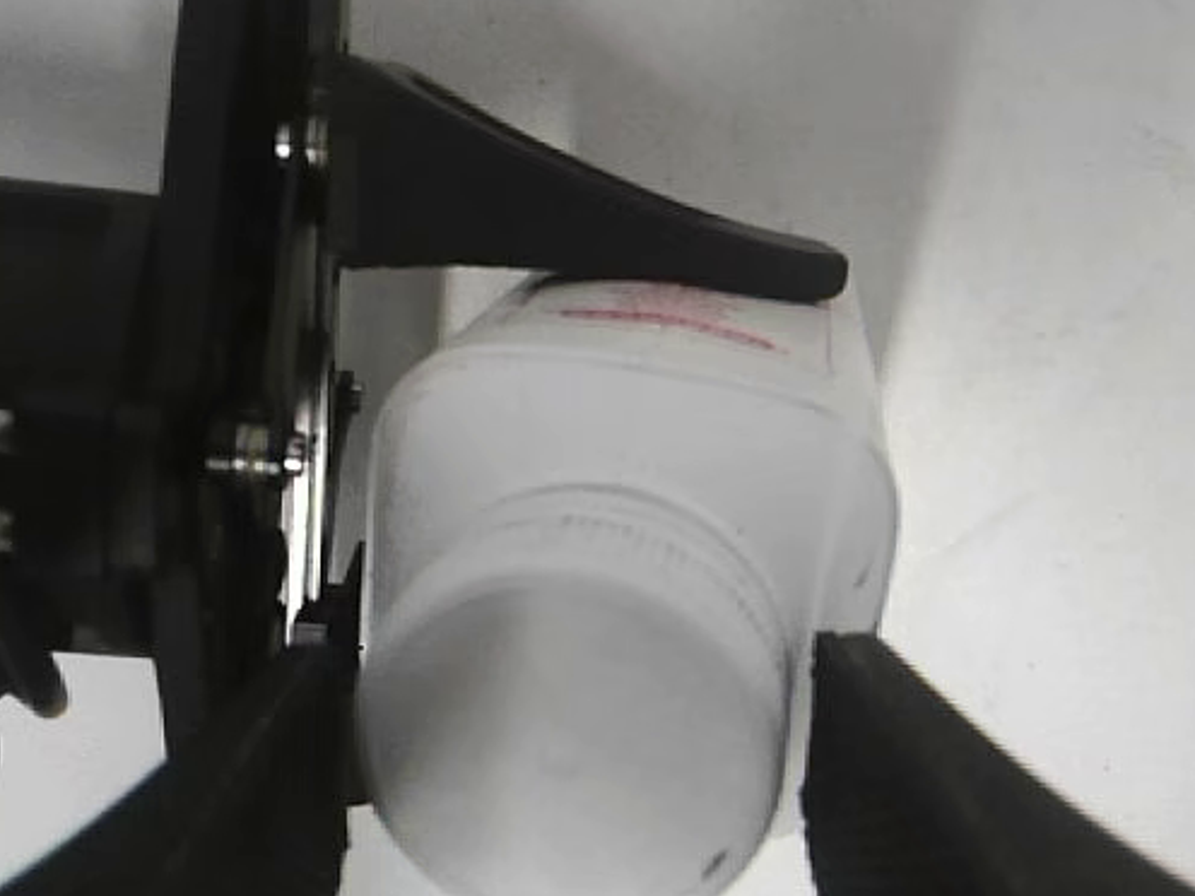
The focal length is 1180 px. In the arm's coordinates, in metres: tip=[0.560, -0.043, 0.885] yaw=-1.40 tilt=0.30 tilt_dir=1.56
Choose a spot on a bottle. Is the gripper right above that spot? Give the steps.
Bottle: at (634, 482)
Spot straight below the gripper: (576, 729)
Offset right in the image: about 0.004 m
Offset up in the image: about 0.024 m
Image right, in the arm's axes = (cos(yaw), sin(yaw)) = (cos(-1.40), sin(-1.40)) = (0.170, -0.985)
Image up, in the arm's axes = (-sin(yaw), cos(yaw)) = (0.985, 0.170)
Move = offset right * image right + offset up * image up = 0.004 * (0.170, -0.985) + 0.024 * (0.985, 0.170) = (0.024, 0.000) m
Target = tip + move = (0.560, -0.043) + (0.024, 0.000) = (0.584, -0.043) m
Distance to move = sqrt(0.024^2 + 0.000^2) = 0.024 m
Lined up (within 0.02 m)? 0.024 >= 0.02, so no
